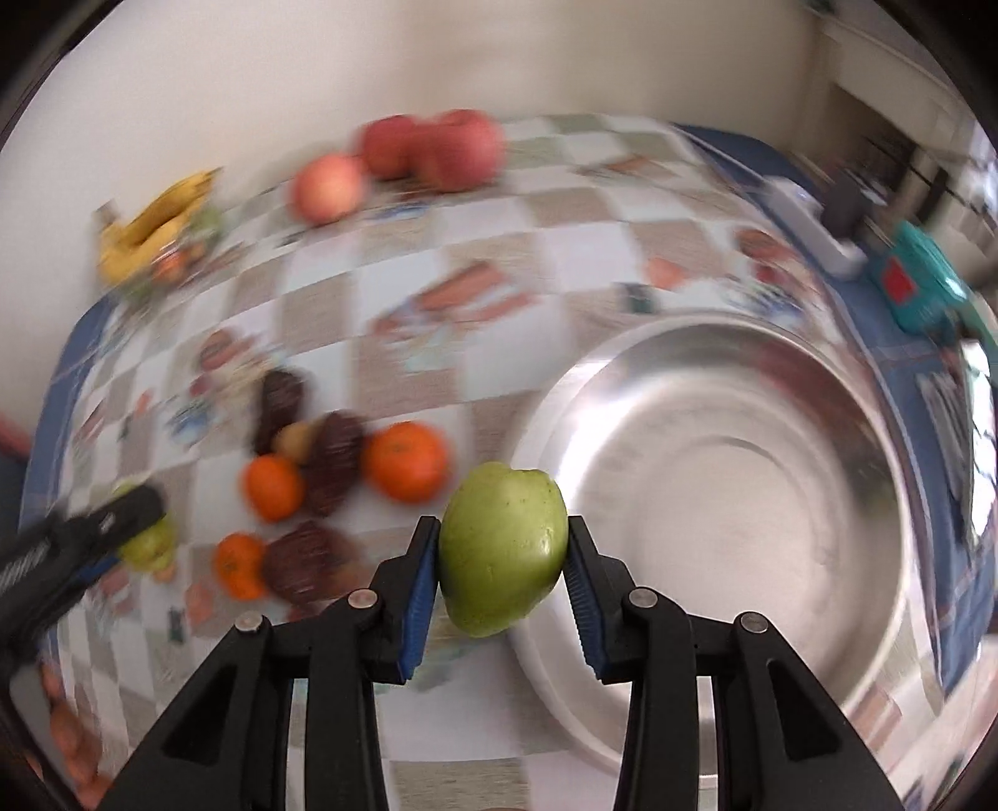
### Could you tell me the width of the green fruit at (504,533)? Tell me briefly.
About 3.6 centimetres, judging by the image.

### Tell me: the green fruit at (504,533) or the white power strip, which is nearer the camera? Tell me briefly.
Going with the green fruit.

